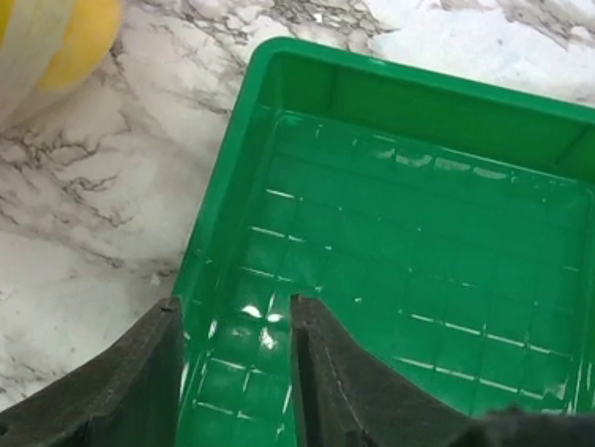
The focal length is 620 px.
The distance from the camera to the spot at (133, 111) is 42 cm.
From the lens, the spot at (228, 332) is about 37 cm away.
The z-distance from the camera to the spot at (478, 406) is 36 cm.
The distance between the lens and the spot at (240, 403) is 35 cm.
